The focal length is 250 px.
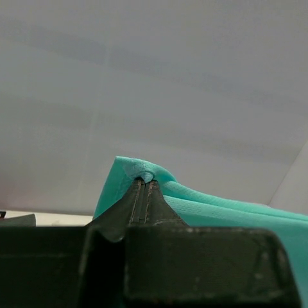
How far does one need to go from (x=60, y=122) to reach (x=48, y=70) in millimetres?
143

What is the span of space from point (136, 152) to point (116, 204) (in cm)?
72.5

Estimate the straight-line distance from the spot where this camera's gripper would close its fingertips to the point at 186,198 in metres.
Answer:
0.028

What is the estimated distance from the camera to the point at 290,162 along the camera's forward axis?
3.374 feet

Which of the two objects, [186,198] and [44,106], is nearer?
[186,198]

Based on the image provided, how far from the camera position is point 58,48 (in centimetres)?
63.2

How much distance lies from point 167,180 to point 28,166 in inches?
28.18

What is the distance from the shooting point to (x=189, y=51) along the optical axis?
2.340ft

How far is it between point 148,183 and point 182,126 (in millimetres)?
703

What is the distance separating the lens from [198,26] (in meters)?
0.688

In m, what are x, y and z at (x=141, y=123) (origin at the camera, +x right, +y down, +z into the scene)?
(-0.040, -0.094, 0.782)

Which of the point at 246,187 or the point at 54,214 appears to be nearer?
the point at 54,214

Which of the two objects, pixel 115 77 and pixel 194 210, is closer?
pixel 194 210

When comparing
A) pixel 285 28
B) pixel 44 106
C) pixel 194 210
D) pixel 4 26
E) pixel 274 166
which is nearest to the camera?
pixel 194 210

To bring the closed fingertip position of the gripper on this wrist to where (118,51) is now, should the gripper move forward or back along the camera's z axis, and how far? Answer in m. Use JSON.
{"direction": "forward", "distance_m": 0.520}

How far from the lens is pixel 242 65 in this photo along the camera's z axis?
30.44 inches

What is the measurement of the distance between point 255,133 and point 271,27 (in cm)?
34.6

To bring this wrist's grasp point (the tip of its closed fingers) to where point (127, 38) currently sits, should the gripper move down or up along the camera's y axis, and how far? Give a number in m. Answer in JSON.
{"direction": "up", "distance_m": 0.321}

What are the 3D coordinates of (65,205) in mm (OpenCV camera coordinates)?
(-300, 176, 856)

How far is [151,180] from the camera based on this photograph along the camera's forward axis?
140mm

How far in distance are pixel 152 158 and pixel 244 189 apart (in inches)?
17.25

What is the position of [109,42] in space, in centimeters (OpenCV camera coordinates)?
(-11.4, -29.0, 65.4)

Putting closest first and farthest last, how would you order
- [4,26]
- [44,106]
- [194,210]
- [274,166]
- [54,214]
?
[194,210]
[4,26]
[44,106]
[54,214]
[274,166]

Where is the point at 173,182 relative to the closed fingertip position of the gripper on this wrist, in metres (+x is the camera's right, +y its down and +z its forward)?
(0.016, 0.000, 0.006)

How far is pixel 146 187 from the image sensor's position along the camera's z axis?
127 millimetres

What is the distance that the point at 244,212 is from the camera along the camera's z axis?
159 mm

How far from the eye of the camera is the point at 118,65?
0.686 meters
